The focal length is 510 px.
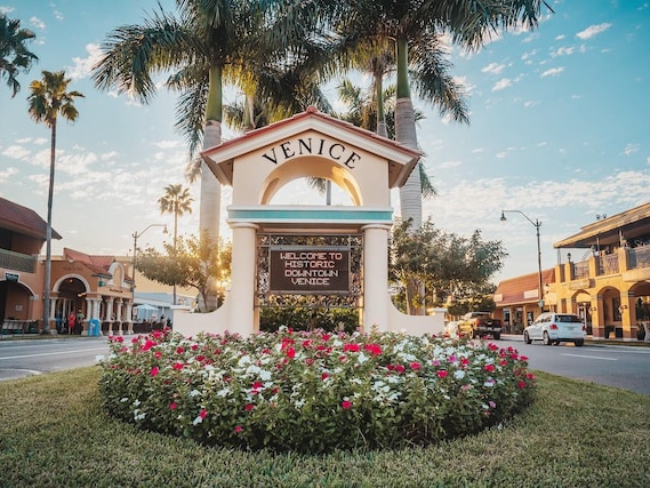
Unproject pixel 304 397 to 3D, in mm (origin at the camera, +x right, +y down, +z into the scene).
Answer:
(-190, 1410, 4693)

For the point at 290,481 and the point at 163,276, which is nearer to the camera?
the point at 290,481

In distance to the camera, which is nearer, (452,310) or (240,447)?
(240,447)

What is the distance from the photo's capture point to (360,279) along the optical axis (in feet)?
31.3

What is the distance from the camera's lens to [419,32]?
53.9 ft

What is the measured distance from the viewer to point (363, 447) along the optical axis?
466 cm

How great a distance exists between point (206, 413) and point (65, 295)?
3967 cm

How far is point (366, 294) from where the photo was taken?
9.25m

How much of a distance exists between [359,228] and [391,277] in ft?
24.4

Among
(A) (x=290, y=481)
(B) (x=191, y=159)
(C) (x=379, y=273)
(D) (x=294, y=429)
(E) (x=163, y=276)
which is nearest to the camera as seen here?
(A) (x=290, y=481)

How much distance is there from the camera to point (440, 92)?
18.8 m

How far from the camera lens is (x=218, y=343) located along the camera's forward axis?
282 inches

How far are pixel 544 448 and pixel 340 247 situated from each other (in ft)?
17.2

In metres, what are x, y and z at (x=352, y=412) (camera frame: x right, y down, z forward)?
(0.25, 1.53, 4.66)

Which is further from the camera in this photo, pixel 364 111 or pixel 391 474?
pixel 364 111

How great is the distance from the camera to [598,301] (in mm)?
33462

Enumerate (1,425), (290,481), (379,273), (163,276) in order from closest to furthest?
1. (290,481)
2. (1,425)
3. (379,273)
4. (163,276)

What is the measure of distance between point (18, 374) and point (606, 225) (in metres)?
33.6

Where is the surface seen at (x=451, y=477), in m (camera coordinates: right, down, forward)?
(0.98, 1.80, 3.95)

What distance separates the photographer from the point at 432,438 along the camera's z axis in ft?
16.2

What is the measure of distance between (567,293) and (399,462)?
36647 mm

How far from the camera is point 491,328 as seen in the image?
125 ft

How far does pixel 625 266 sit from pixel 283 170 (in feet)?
88.3
